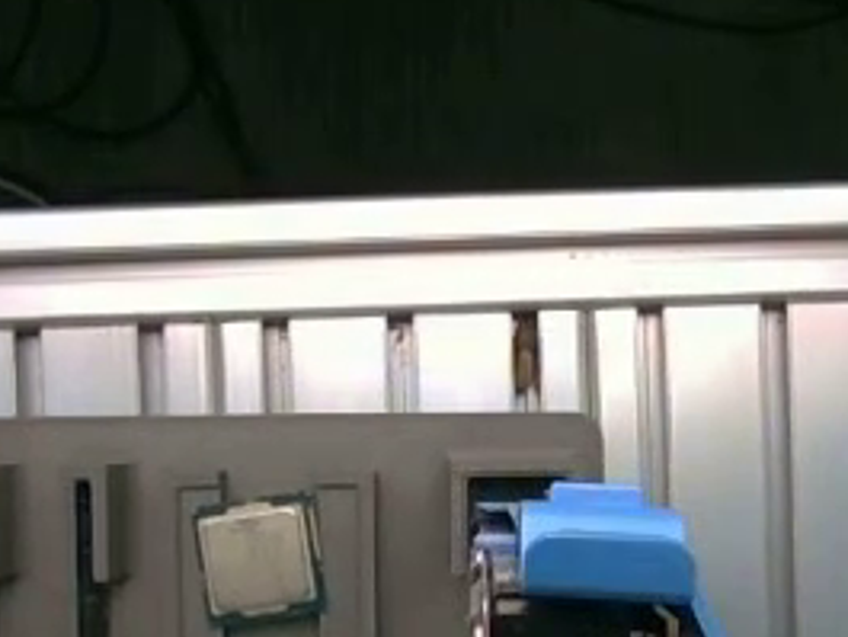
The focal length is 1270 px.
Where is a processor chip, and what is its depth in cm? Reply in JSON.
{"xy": [257, 545], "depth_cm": 38.6}
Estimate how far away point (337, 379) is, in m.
0.406
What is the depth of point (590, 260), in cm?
40.7
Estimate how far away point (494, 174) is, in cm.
125.0
